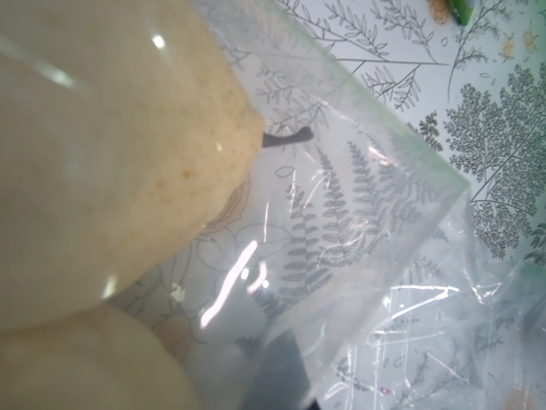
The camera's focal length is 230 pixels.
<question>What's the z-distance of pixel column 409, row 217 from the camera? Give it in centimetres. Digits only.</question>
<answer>12.6</answer>
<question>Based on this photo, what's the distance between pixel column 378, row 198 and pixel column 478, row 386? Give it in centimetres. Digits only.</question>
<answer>12.7</answer>
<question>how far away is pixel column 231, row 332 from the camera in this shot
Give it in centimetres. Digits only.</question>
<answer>9.3</answer>
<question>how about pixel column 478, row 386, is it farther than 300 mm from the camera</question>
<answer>nope</answer>
